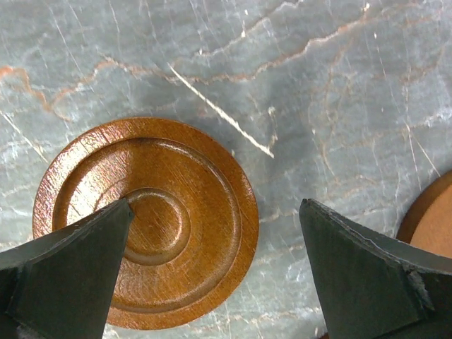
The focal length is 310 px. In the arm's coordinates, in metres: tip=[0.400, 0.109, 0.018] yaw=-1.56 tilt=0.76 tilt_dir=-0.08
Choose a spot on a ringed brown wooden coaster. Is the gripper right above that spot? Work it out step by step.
Ringed brown wooden coaster: at (194, 183)
Spot straight below the gripper: (213, 203)
Offset right in the picture ≈ -0.010 m
Offset up in the picture ≈ 0.010 m
Picture right, in the arm's axes = (cos(yaw), sin(yaw)) = (cos(-1.56), sin(-1.56)) = (0.011, -1.000)
Picture up, in the arm's axes = (-sin(yaw), cos(yaw)) = (1.000, 0.011)
Move = offset right × picture right + offset up × picture up = -0.010 × (0.011, -1.000) + 0.010 × (1.000, 0.011) = (0.010, 0.010) m
Target = tip + move = (0.400, 0.109) + (0.010, 0.010) = (0.410, 0.119) m
Length of the move = √(0.010² + 0.010²) = 0.014 m
Lined up (within 0.02 m)? 0.014 < 0.02, so yes
